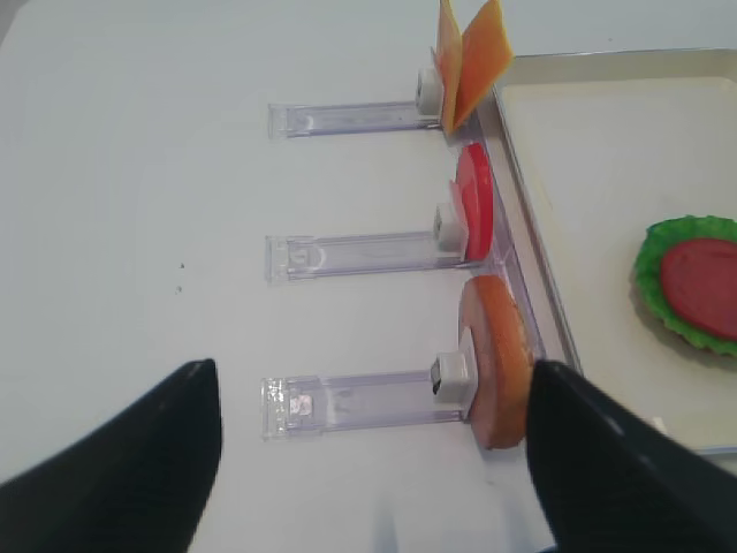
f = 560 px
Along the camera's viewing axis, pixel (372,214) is 17.5 in out.
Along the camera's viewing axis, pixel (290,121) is 20.0 in out.
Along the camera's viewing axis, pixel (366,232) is 17.1 in out.
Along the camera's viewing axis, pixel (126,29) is 23.2 in out.
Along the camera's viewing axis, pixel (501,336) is 11.0 in out.
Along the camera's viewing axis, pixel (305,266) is 16.4 in out.
